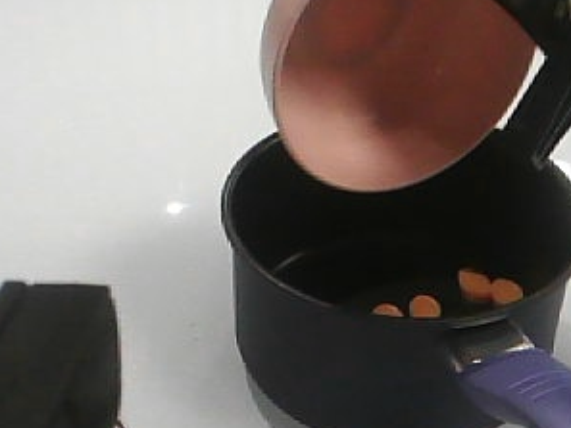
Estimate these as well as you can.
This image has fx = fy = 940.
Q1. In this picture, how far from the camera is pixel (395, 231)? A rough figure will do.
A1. It's 54 cm away.

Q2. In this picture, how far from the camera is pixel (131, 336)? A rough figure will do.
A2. It's 50 cm away.

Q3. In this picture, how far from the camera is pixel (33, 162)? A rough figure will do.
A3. It's 63 cm away.

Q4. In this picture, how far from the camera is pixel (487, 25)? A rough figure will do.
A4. It's 42 cm away.

